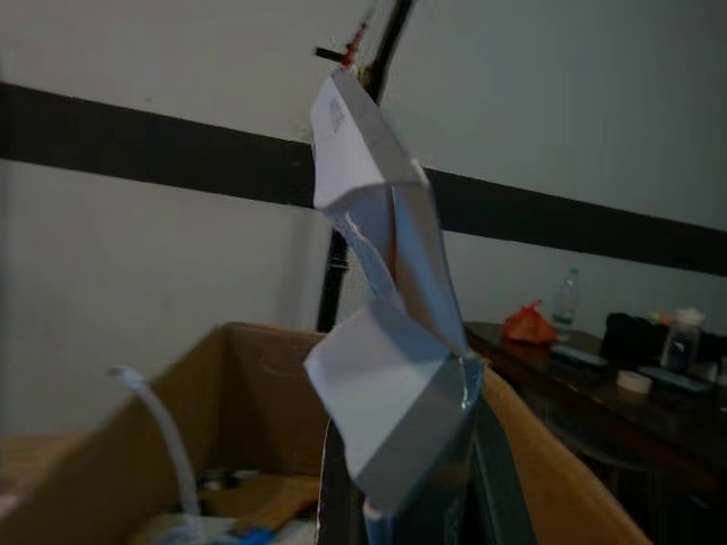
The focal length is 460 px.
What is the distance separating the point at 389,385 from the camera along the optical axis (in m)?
0.061

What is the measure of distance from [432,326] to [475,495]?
0.085 feet

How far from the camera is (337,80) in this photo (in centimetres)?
8.6

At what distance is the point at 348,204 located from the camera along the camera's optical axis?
0.066 m

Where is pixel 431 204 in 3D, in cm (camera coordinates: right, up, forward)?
(0.9, 0.8, 6.0)

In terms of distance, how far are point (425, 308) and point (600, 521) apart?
0.261 metres

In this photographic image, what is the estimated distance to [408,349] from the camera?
6.3 centimetres

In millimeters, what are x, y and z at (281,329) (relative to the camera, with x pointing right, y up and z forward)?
(-89, -68, 499)

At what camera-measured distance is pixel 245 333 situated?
1.643 feet

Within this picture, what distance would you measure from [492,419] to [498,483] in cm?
1.1

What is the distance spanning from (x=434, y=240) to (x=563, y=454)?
297 millimetres

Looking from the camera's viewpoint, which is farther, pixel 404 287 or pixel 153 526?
pixel 153 526

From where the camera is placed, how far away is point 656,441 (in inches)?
34.52

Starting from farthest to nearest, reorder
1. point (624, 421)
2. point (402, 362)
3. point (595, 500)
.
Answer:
1. point (624, 421)
2. point (595, 500)
3. point (402, 362)

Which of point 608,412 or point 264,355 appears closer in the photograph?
point 264,355

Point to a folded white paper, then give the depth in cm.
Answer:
(381, 342), 6.6 cm

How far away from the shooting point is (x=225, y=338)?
50.1 centimetres

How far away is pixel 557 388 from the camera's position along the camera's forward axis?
1.062 meters
